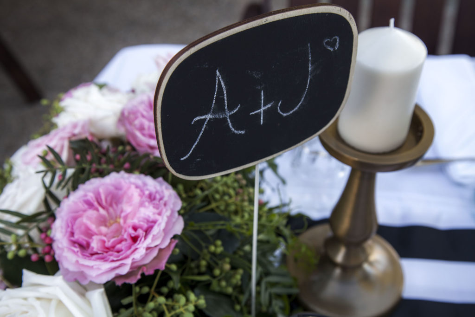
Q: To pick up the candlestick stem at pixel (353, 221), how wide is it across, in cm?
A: 4.3 cm.
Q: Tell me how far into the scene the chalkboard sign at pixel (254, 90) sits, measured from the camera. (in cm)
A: 37.3 cm.
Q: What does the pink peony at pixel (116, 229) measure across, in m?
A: 0.095 m.
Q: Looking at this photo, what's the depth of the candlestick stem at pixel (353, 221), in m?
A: 0.519 m.
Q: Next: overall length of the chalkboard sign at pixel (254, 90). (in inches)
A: 5.8 in.
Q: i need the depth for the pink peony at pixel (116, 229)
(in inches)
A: 16.0 in.
